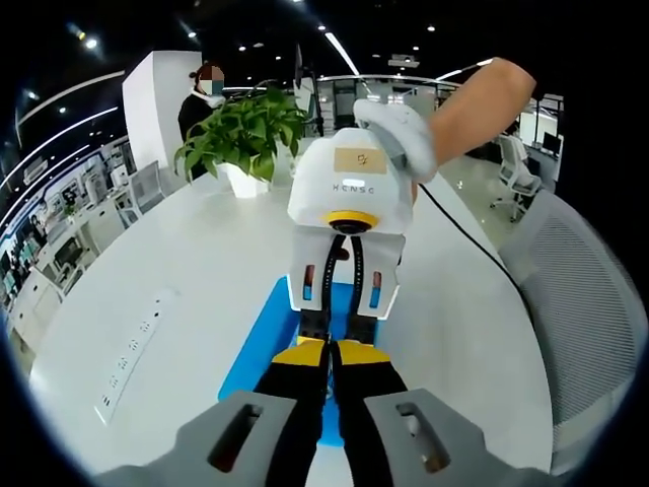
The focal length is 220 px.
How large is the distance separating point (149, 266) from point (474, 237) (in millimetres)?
723

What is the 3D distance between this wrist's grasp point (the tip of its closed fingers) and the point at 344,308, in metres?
0.136

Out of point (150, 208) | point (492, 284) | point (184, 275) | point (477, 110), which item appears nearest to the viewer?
point (477, 110)

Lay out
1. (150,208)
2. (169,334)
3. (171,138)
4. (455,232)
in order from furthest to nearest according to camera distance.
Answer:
(171,138)
(150,208)
(455,232)
(169,334)

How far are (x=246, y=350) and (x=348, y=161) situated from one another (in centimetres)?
18.7

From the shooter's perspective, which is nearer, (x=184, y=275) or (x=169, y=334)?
(x=169, y=334)

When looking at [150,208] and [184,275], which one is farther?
[150,208]

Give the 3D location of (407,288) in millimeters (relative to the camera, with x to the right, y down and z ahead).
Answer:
(112, 64, 287)

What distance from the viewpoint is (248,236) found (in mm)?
433

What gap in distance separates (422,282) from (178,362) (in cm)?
36.4

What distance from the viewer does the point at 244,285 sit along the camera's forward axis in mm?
319

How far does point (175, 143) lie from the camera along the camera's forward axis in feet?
7.204

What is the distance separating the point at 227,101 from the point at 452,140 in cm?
62.3

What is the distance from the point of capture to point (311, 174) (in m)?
0.099

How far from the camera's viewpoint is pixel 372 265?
154mm

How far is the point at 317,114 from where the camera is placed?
1.712 m

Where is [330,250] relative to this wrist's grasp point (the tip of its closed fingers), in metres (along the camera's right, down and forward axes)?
(-0.002, -0.054, 0.043)

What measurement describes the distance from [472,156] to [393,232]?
5.301 metres

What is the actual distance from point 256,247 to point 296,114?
0.386 meters

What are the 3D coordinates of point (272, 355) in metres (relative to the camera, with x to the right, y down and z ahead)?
(-0.064, 0.128, 0.216)

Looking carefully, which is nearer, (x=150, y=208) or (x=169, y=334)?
(x=169, y=334)

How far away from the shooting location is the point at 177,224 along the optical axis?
533 mm

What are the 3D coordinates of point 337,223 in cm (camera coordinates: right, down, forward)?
(0.4, -1.0, 10.8)

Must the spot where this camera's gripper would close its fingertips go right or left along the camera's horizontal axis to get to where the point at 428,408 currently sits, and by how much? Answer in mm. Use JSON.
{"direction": "right", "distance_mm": 26}

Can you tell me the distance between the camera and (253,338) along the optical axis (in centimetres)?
18.9

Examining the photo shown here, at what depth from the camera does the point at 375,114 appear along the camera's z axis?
0.323ft

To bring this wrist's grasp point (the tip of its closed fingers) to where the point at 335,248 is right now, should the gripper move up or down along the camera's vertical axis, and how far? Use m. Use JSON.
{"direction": "up", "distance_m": 0.055}
